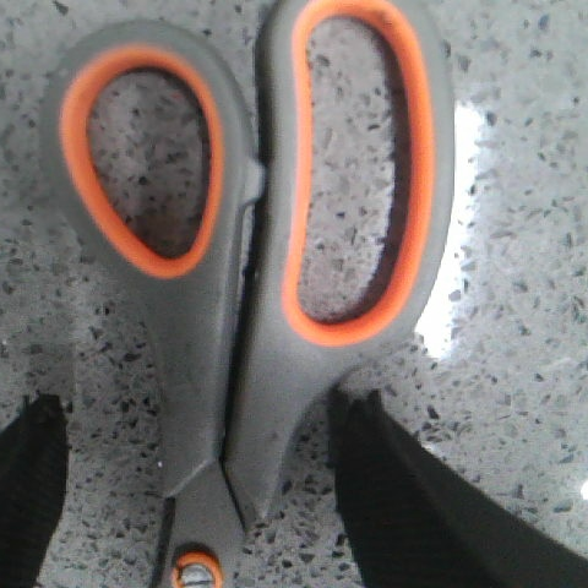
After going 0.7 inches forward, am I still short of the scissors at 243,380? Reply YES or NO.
NO
